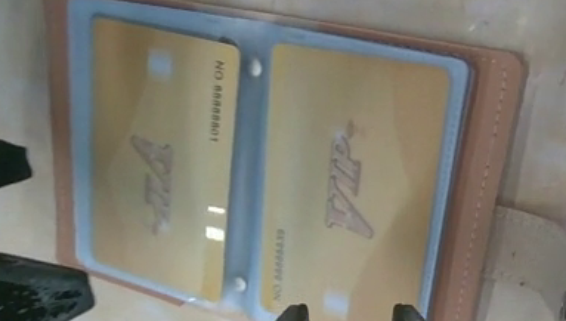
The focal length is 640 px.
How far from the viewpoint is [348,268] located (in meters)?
0.195

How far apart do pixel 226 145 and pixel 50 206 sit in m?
0.097

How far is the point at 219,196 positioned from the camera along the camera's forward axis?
208 mm

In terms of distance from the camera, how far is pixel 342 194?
0.626ft

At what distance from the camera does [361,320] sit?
197 mm

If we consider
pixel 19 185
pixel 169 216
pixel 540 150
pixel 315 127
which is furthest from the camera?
pixel 19 185

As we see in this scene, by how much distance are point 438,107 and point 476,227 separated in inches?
1.43

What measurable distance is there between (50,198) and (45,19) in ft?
0.221

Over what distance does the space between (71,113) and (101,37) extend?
0.107ft

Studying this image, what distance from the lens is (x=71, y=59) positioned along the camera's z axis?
0.231 metres

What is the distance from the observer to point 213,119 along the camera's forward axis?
0.203 metres

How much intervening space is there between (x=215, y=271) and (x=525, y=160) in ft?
0.349

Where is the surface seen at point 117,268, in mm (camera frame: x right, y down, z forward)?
(-59, 39, 237)

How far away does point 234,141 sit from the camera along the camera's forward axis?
20.2 cm

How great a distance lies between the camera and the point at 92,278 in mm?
261

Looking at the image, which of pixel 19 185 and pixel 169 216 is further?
pixel 19 185

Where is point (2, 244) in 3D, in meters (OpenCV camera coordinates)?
(-0.117, 0.036, 0.284)

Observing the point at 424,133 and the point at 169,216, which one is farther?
the point at 169,216

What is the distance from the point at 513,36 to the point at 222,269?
11.7cm

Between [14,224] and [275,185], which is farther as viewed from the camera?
[14,224]

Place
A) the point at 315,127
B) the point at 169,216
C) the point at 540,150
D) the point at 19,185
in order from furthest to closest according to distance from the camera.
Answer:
the point at 19,185
the point at 169,216
the point at 315,127
the point at 540,150

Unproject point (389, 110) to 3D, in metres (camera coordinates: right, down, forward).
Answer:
(0.030, -0.014, 0.180)

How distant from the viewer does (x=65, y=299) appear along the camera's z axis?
0.179 metres
